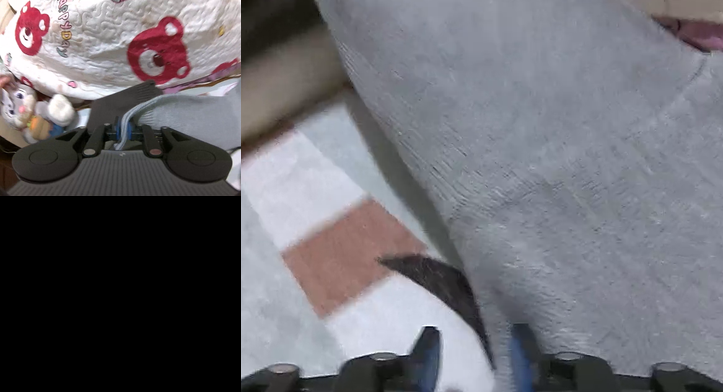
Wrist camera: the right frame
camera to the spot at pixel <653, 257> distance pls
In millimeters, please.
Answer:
Around 185 millimeters.
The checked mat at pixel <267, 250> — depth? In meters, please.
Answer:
It's about 0.265 meters away.
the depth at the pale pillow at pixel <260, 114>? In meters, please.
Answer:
Close to 0.362 meters.
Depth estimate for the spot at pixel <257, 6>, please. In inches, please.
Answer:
Roughly 12.7 inches.
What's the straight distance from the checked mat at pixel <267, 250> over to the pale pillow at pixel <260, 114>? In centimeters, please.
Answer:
I'd say 15.3 centimeters.
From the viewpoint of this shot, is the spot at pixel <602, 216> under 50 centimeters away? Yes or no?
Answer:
Yes.
